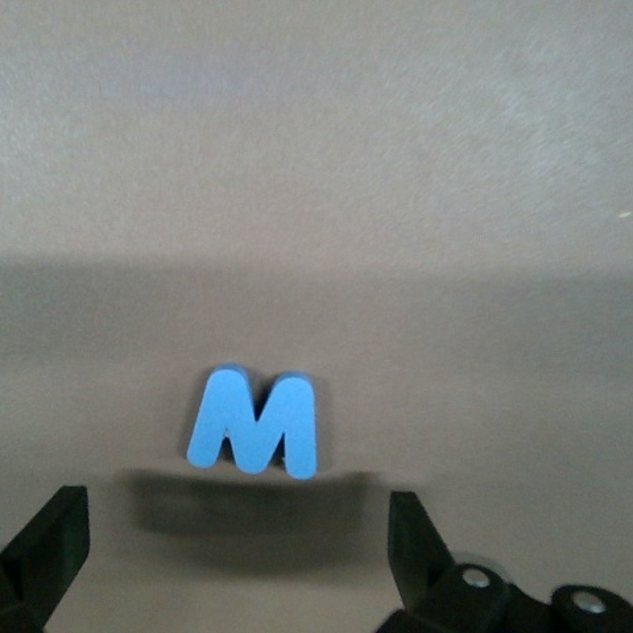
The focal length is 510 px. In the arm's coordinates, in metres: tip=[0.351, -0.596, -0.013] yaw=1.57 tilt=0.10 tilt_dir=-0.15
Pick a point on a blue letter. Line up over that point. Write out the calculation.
Blue letter: pixel (224, 416)
Spot straight below the gripper: (239, 515)
Error right in the image ≈ -0.002 m
Error up in the image ≈ 0.039 m
Image right, in the arm's axes = (cos(yaw), sin(yaw)) = (cos(1.57), sin(1.57)) = (0.001, 1.000)
Image up, in the arm's axes = (-sin(yaw), cos(yaw)) = (-1.000, 0.001)
Move = error right × image right + error up × image up = -0.002 × (0.001, 1.000) + 0.039 × (-1.000, 0.001) = (-0.039, -0.002) m
Target = tip + move = (0.351, -0.596) + (-0.039, -0.002) = (0.312, -0.598) m
Length of the move = √((-0.039)² + (-0.002)²) = 0.039 m
Lined up already (within 0.02 m)? 0.039 ≥ 0.02, so no
